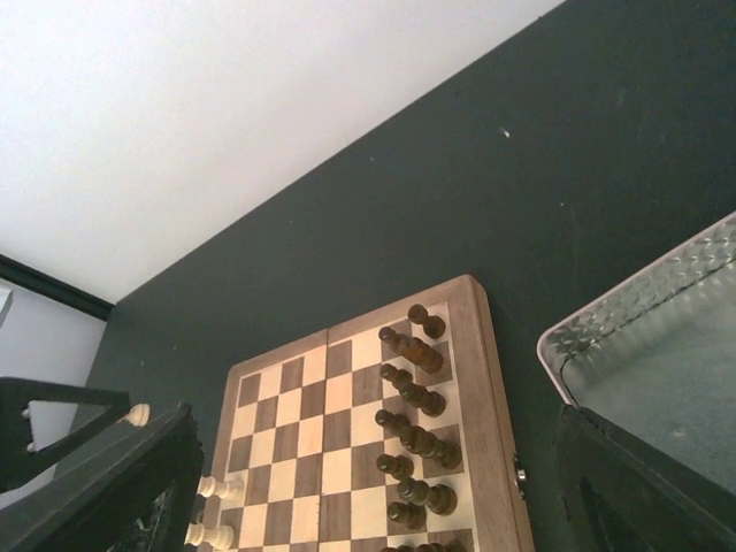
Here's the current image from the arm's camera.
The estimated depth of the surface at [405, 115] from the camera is 56.2 centimetres.
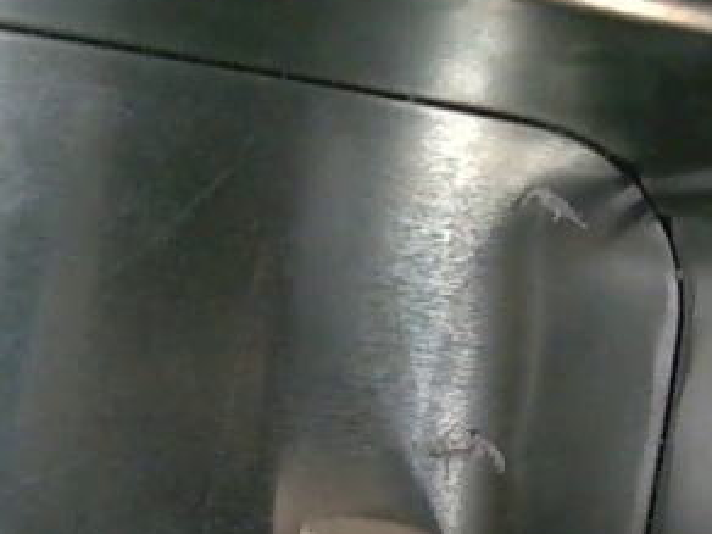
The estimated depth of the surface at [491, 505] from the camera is 10.1 centimetres.
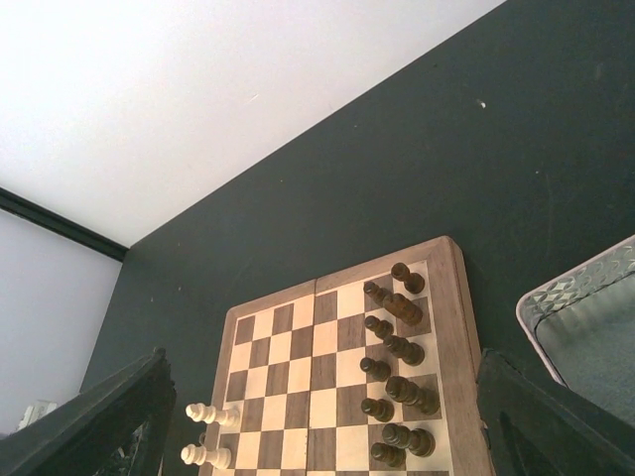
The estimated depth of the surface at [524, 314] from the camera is 24.7 centimetres.
